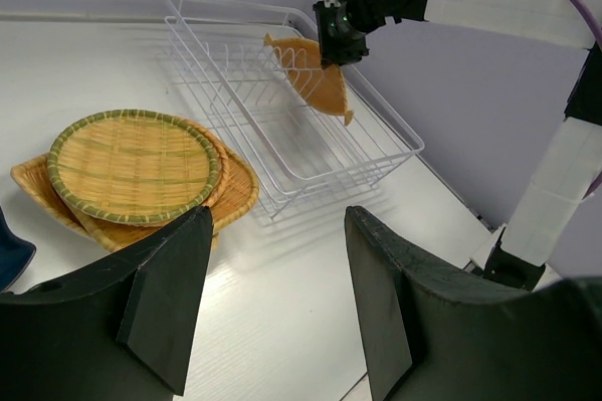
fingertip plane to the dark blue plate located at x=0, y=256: 8 cm
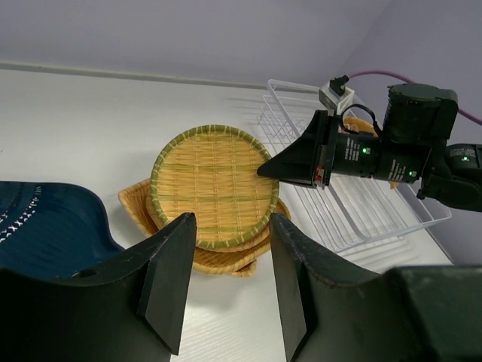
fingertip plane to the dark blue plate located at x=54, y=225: 11 cm
